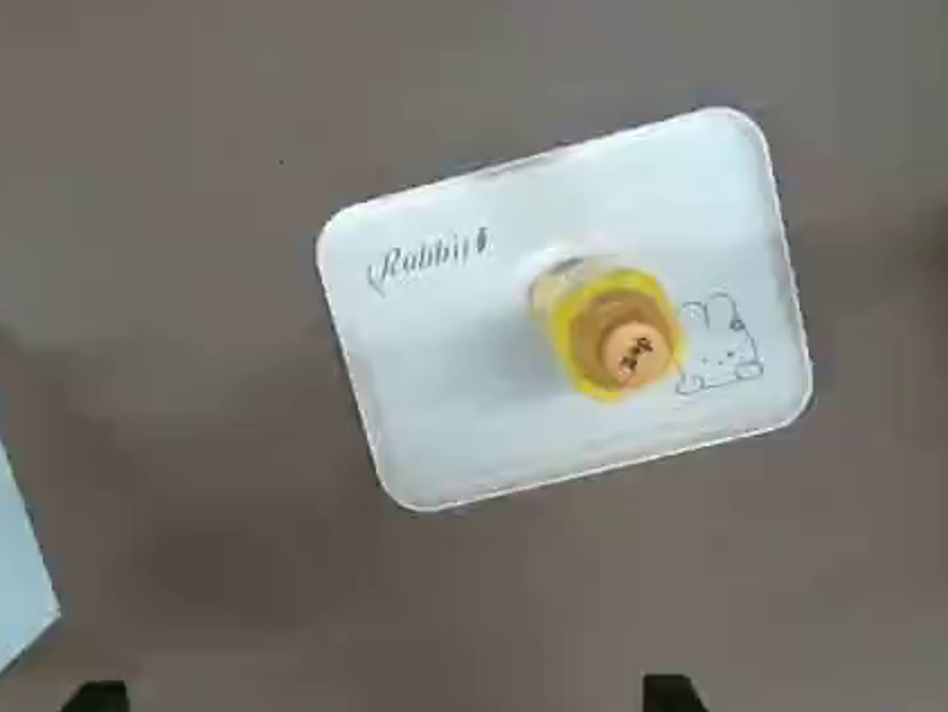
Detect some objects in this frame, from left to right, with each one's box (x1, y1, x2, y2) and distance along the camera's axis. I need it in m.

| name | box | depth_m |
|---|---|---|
| white rectangular tray | [318, 108, 811, 511] | 0.611 |
| yellow bottle with cork | [529, 257, 685, 401] | 0.392 |

